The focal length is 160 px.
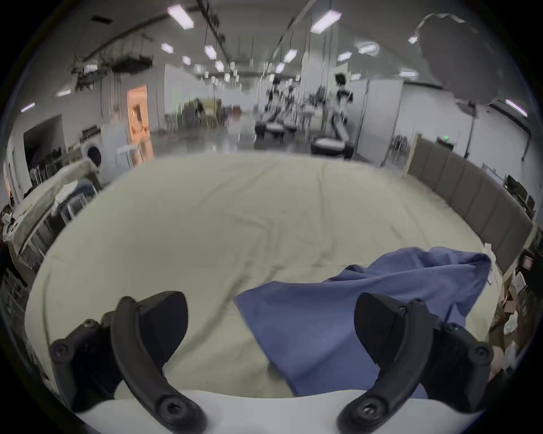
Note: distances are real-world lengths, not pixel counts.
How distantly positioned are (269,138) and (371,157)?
89.94 inches

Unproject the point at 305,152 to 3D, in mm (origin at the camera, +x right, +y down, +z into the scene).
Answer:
(649, -1254, 2868)

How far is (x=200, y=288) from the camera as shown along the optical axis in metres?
0.22

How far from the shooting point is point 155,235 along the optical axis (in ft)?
0.97

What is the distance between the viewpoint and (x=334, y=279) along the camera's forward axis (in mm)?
249

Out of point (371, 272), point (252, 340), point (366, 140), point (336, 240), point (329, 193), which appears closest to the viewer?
point (252, 340)

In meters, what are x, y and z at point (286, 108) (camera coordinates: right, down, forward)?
(0.463, -3.313, 4.142)

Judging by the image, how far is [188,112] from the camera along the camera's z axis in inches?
194.58

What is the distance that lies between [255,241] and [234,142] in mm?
3550

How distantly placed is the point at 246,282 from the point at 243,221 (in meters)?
0.16

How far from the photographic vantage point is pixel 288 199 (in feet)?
1.50

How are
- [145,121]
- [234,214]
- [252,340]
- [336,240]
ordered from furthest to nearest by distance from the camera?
[145,121]
[234,214]
[336,240]
[252,340]

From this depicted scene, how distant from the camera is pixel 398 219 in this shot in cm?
43.3

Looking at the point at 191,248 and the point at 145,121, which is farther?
the point at 145,121

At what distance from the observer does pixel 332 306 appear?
0.21 meters

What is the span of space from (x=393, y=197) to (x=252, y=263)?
669 millimetres

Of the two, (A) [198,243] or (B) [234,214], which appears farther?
(B) [234,214]

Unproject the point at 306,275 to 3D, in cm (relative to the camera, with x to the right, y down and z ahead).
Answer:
(5.8, 9.8, 25.6)

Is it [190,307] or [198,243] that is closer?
[190,307]

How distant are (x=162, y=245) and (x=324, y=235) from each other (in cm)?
34.8

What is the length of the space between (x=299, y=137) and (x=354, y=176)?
4133 millimetres

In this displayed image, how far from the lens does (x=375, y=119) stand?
7.362ft

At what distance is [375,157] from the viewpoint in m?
2.46
